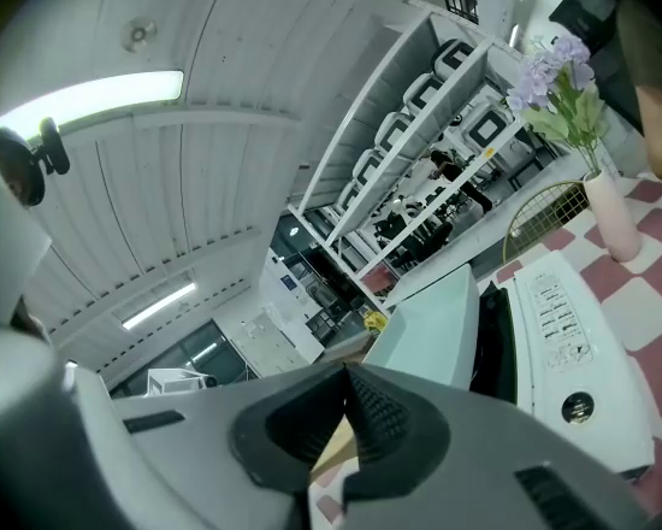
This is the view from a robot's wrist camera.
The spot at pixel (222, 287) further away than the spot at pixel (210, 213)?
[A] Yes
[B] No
[A]
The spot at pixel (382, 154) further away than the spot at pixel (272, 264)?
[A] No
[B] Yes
[A]
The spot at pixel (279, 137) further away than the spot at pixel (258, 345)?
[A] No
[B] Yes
[A]
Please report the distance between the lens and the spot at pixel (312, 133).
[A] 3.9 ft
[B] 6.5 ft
[B]
